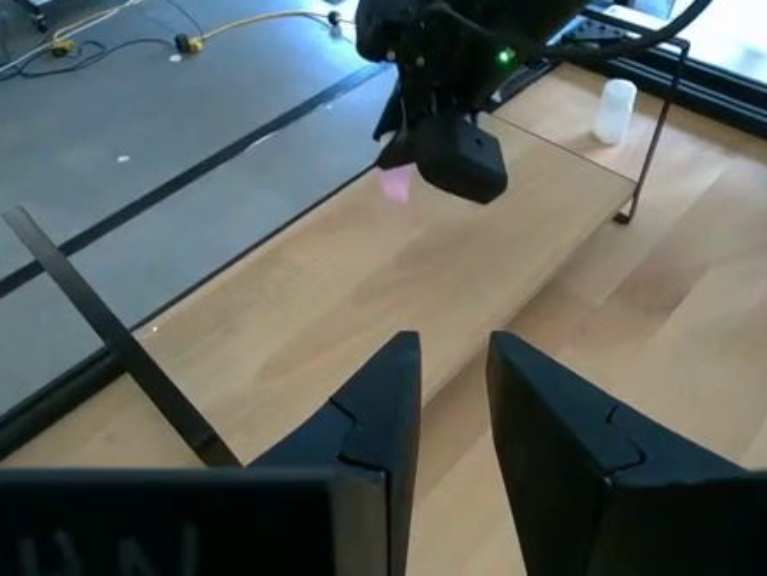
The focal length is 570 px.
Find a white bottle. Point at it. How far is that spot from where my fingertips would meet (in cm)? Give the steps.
Where the fingertips would meet: pixel (452, 366), depth ≈ 11.0 cm
White bottle: pixel (616, 103), depth ≈ 58.6 cm
Ahead = object depth − fingertip depth = 58.6 − 11.0 = 47.6 cm
Right of the fingertips ≈ 21.6 cm
Down from the fingertips ≈ -19.0 cm
Total distance = √(ahead² + right² + down²) = √(47.6² + 21.6² + (-19.0)²) = 55.6 cm
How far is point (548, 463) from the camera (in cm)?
7.1
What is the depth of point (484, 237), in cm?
46.8
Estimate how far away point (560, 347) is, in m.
0.45
